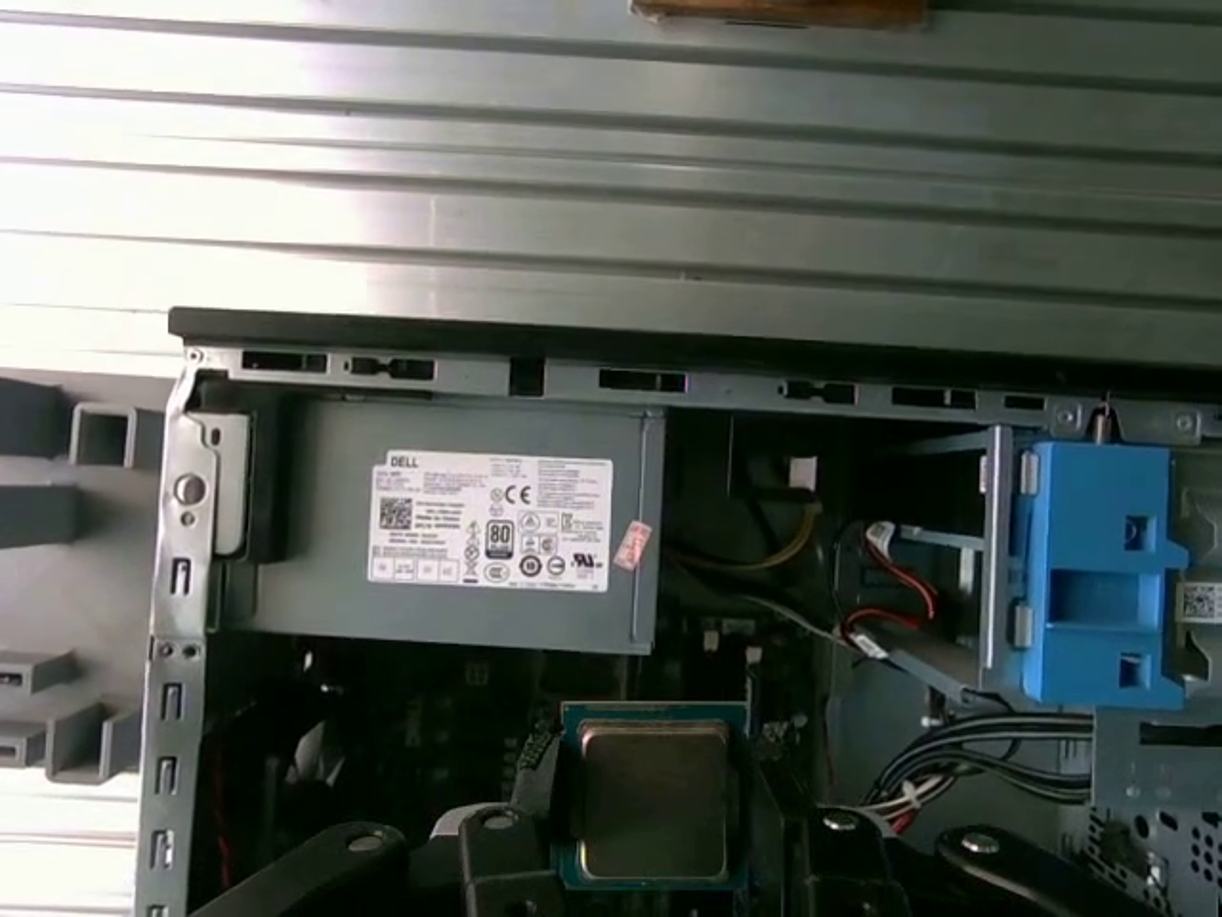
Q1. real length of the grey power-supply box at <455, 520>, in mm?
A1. 120 millimeters

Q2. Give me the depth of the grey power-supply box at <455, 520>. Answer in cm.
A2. 24.4 centimeters

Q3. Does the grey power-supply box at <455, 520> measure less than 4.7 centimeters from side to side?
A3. no

